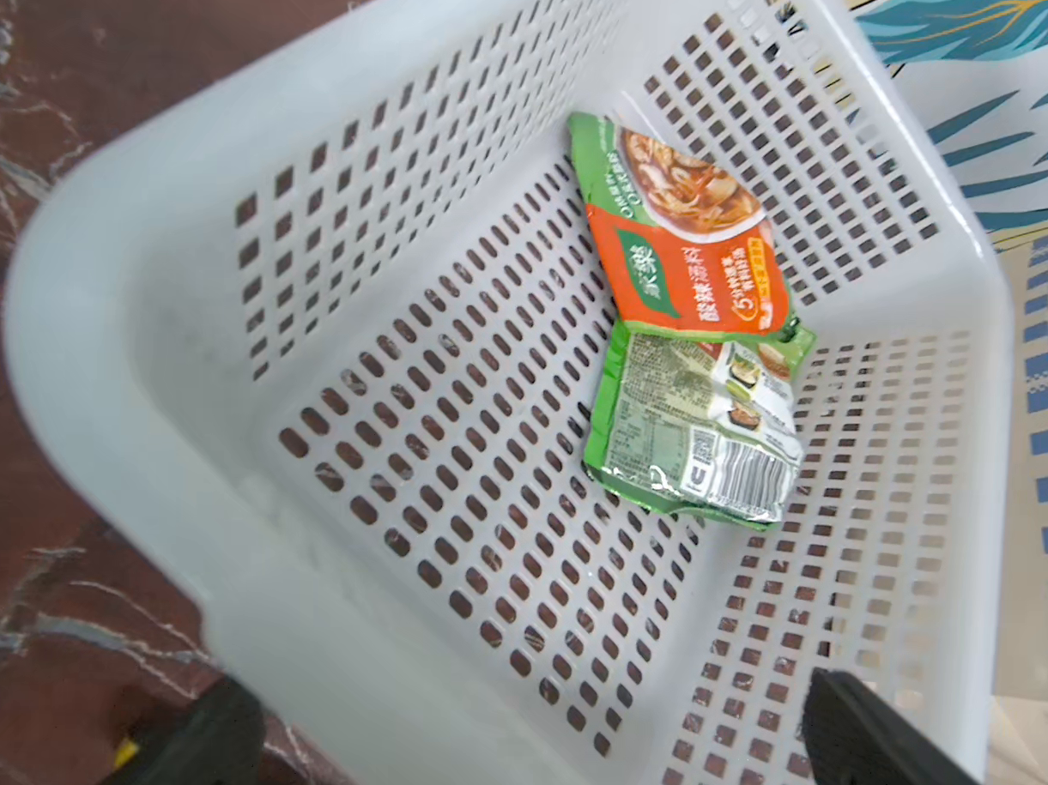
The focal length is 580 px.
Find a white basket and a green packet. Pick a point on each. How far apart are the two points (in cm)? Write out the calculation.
White basket: at (312, 303), depth ≈ 17.8 cm
Green packet: at (696, 446), depth ≈ 26.4 cm
Difference across the image ≈ 15.2 cm
Depth difference = 26.4 − 17.8 = 8.6 cm
Distance = √(difference across the image² + depth difference²) = √(15.2² + 8.6²) = 17.5 cm
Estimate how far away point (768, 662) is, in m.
0.228
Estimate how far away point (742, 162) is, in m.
0.335
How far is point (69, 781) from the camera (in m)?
0.146
